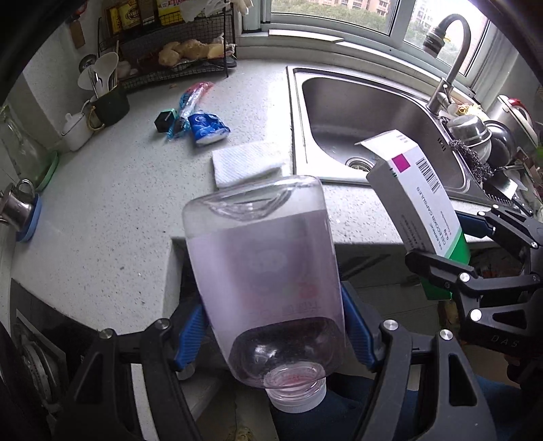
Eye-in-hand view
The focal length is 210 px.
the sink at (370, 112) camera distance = 0.505 meters
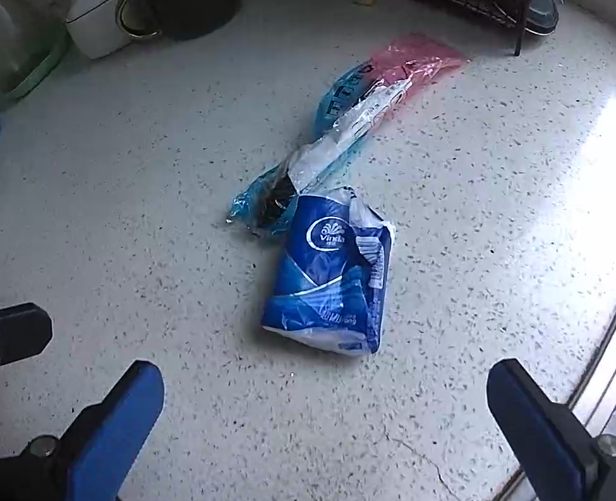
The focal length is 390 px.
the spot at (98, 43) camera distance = 0.299 meters
